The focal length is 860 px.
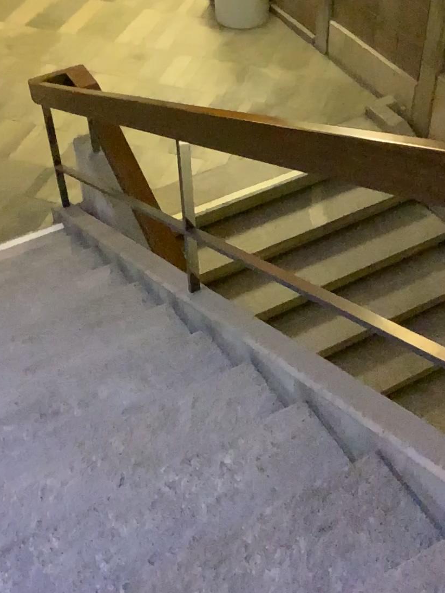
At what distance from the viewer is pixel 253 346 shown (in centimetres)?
274

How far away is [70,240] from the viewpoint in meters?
4.65

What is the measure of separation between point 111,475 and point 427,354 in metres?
1.03

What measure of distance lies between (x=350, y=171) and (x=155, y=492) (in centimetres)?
105

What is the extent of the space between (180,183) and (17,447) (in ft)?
3.22

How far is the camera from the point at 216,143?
7.77 feet

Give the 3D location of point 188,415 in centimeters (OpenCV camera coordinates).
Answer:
(-10, 36, 266)

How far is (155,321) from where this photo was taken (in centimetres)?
334

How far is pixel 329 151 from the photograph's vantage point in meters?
1.86

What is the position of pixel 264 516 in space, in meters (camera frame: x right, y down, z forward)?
(0.10, 0.53, 2.15)

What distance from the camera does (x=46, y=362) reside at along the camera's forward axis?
129 inches

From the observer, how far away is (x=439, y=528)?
78.3 inches

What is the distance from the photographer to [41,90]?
3.73 meters

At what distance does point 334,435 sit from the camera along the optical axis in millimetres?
2299

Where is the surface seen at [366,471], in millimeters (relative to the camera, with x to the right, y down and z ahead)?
(353, 426, 2159)
